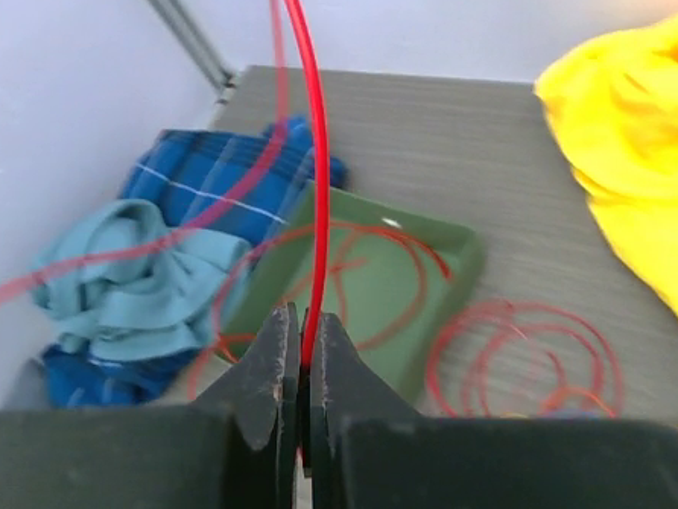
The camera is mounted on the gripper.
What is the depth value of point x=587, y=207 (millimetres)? roughly 544 millimetres
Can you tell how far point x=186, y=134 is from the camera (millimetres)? roughly 713 millimetres
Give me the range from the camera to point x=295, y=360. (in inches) roughly 4.1 inches
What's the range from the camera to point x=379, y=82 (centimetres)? roughly 72.1 centimetres
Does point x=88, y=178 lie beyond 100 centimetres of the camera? no
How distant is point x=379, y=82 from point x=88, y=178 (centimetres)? roughly 38.3 centimetres
